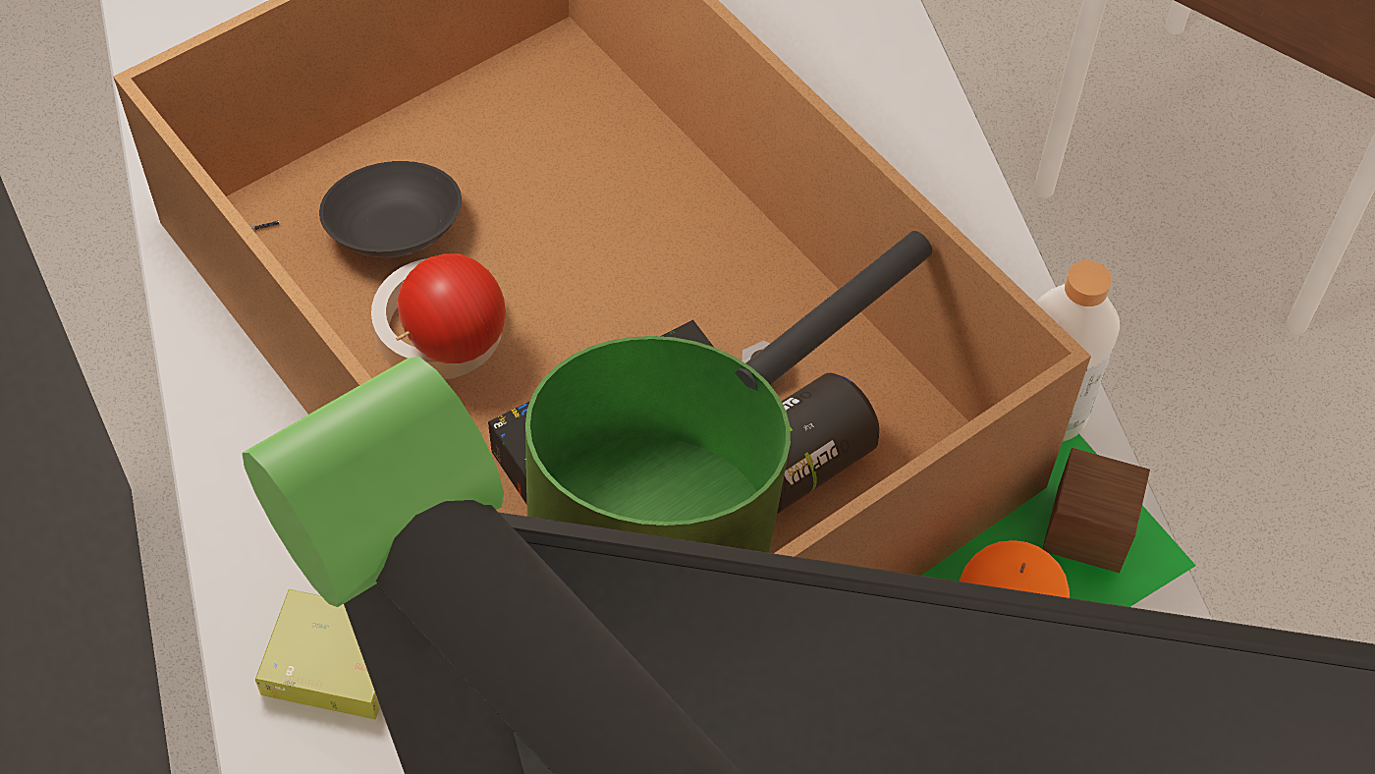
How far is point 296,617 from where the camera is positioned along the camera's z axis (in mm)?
1341

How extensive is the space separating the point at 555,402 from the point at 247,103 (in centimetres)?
39.7

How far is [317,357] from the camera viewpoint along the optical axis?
133.5cm

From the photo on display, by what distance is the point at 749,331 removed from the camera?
1.510 metres

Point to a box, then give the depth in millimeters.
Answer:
[316, 659], 1324 millimeters

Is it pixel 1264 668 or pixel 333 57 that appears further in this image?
pixel 333 57

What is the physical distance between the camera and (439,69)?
1630 millimetres

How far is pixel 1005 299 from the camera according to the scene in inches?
52.55

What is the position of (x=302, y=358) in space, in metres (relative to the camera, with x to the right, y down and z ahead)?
(-0.270, -0.020, 1.379)

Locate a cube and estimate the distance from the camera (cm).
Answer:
(1096, 510), 136.6 cm

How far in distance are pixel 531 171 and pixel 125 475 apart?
98.2 centimetres

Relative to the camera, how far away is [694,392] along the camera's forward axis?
1.343 metres

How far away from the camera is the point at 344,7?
1.506 metres

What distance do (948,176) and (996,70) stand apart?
125.1 cm

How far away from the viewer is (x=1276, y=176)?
2.704 m

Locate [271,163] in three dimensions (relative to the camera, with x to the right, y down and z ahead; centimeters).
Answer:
(-33.4, -18.0, 157.9)

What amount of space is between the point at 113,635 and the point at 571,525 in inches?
49.95

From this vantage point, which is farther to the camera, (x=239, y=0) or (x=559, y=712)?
(x=239, y=0)

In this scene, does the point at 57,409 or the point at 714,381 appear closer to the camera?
the point at 714,381
